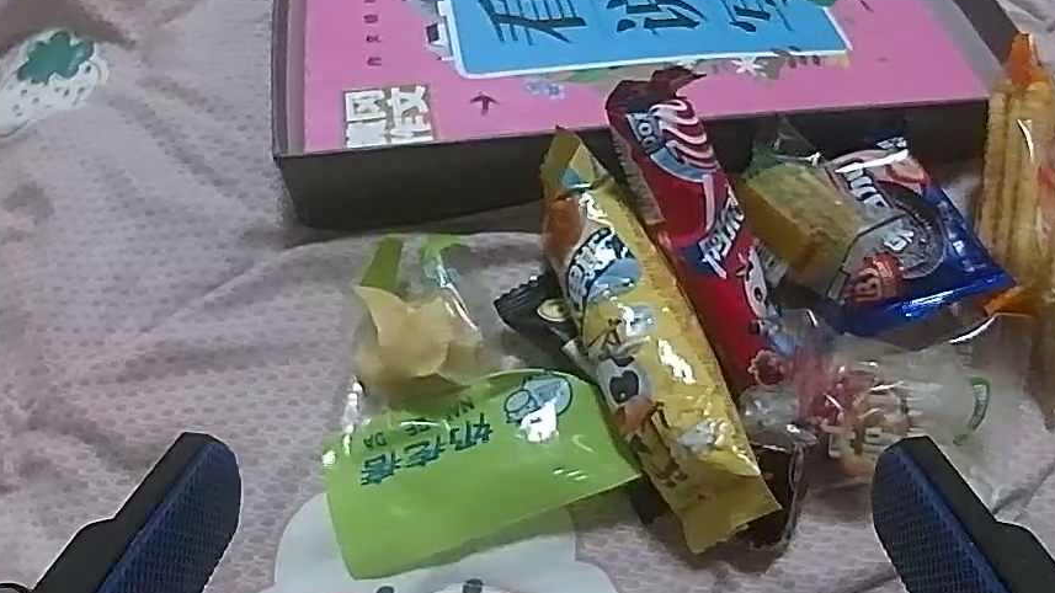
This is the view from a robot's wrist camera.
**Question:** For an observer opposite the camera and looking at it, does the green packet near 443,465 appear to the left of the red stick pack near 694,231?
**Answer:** no

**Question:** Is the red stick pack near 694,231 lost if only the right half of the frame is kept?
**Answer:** no

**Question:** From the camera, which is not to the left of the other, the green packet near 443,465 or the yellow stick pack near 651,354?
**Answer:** the yellow stick pack

